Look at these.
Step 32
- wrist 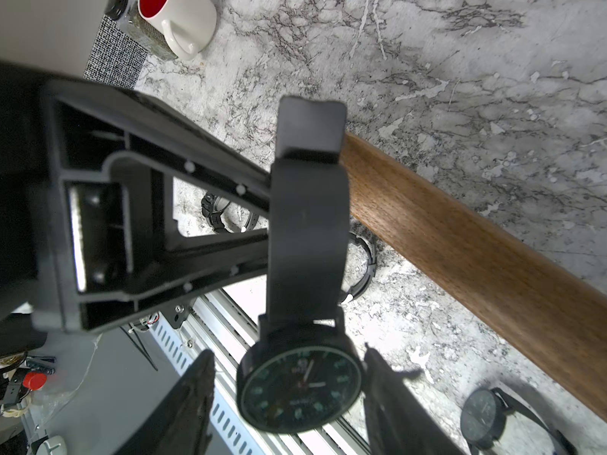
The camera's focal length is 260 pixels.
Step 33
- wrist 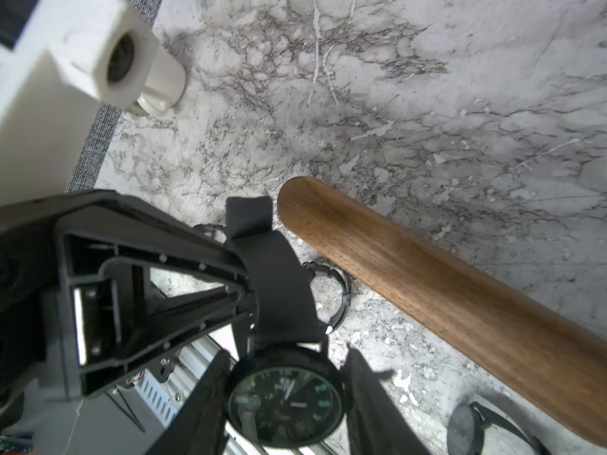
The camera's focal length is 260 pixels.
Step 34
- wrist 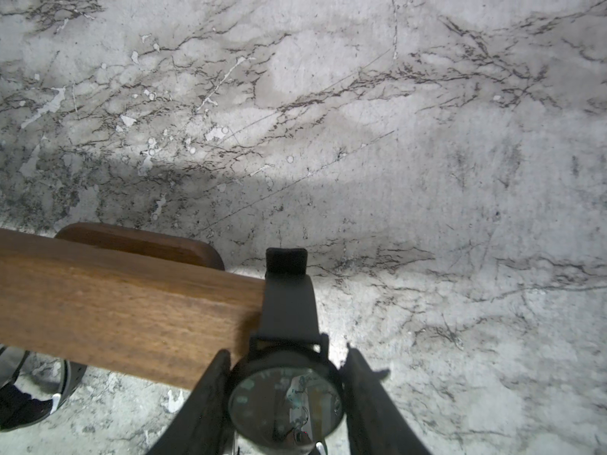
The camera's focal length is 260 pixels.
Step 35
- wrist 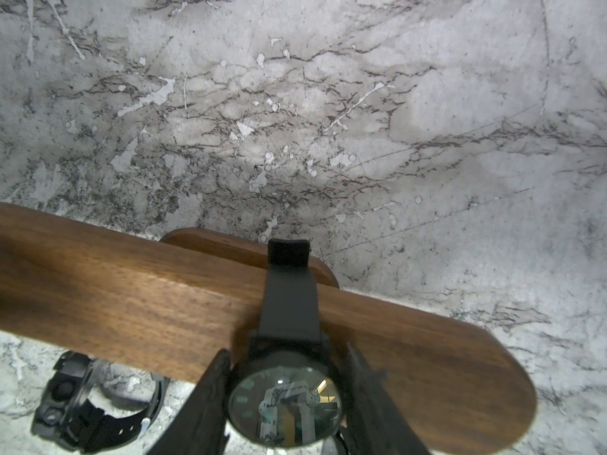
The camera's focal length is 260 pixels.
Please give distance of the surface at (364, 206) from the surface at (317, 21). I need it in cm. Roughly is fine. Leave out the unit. 13
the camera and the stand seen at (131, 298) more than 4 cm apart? yep
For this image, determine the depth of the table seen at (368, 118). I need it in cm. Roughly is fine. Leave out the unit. 18
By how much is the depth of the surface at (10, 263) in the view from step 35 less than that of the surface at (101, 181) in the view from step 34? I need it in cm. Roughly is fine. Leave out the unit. 10
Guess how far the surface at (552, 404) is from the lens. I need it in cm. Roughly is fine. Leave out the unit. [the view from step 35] 19
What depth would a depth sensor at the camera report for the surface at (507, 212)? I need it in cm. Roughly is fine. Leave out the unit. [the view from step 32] 23
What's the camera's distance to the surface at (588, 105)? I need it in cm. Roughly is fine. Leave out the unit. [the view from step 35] 18
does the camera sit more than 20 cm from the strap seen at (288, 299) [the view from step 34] nope
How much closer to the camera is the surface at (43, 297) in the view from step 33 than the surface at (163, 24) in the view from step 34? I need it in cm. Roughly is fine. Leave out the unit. 11
